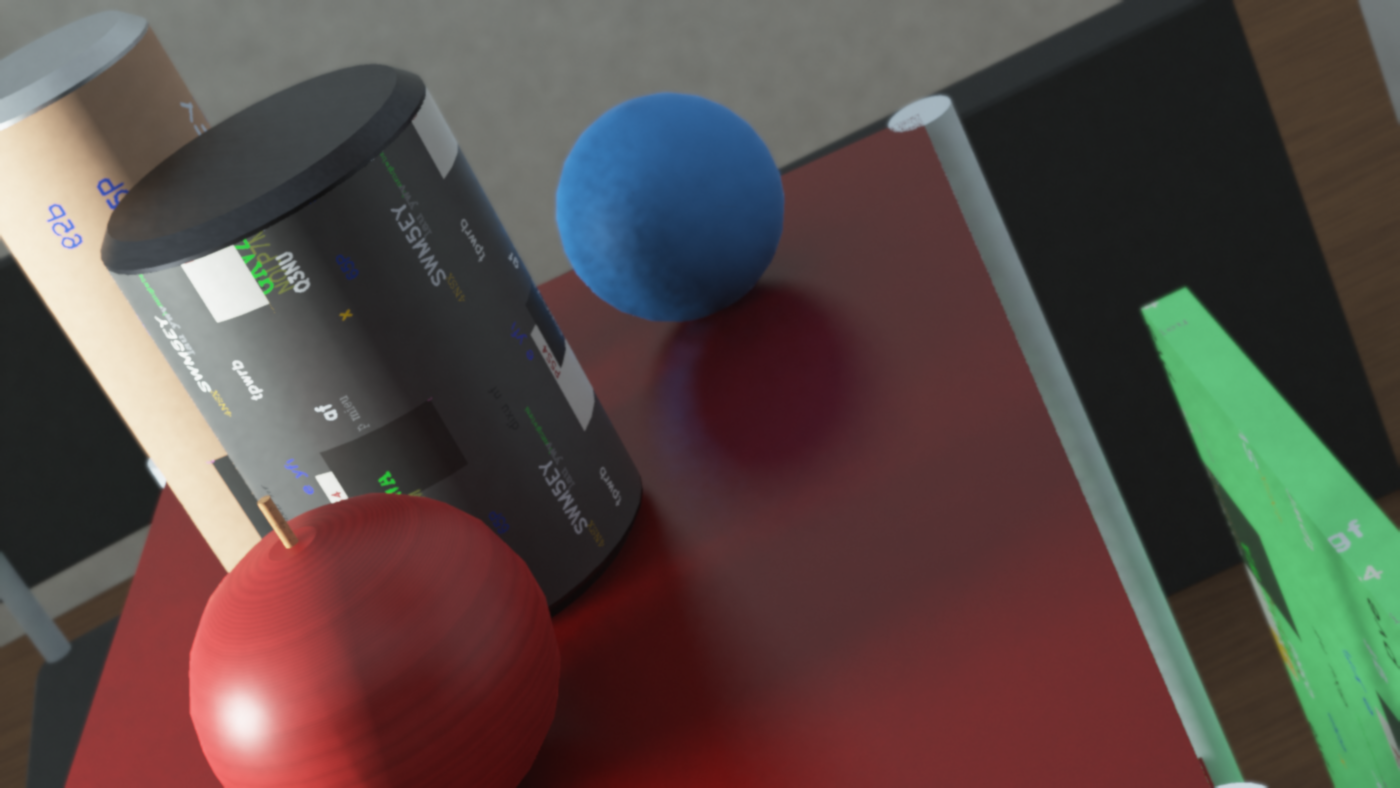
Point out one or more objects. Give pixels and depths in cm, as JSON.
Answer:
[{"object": "ball", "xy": [670, 207], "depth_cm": 51.3}]

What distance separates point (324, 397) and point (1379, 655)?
1.430ft

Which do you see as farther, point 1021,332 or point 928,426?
point 1021,332

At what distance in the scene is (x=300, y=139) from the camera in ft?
1.410

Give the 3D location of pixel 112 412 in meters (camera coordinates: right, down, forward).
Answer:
(-0.587, 0.018, 2.176)

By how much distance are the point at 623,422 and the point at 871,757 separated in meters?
0.165

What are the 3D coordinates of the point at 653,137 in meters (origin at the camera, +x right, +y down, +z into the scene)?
(-0.011, -0.061, 0.517)

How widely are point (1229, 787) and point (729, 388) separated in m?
0.205

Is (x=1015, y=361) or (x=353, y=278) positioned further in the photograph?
(x=1015, y=361)

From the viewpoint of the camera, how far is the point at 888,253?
0.534 metres

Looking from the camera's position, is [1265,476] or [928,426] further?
[1265,476]

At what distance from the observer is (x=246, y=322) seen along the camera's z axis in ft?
1.368

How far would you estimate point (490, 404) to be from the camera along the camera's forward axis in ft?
1.434

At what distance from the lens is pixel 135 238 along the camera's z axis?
1.387ft

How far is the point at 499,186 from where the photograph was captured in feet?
11.202

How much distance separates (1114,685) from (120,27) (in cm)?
26.3

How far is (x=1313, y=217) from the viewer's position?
9.271ft

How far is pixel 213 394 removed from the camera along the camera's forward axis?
0.433 m
